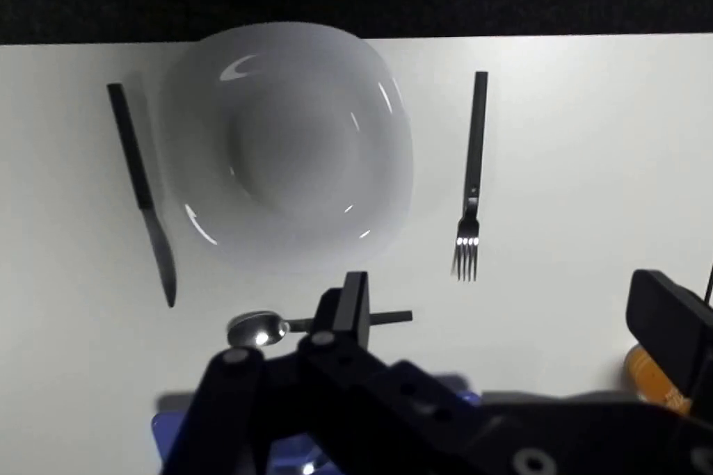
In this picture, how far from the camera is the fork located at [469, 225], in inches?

Around 18.6 inches.

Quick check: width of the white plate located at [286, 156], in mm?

Something like 220 millimeters.

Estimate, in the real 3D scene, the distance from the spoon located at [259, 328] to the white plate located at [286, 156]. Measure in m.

Close to 0.183 meters.

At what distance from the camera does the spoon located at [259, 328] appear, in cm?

The spoon located at [259, 328] sits about 49.4 centimeters away.

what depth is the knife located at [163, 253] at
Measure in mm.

Roughly 478 millimeters from the viewpoint.

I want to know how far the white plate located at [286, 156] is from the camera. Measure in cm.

44.2 centimeters or so.

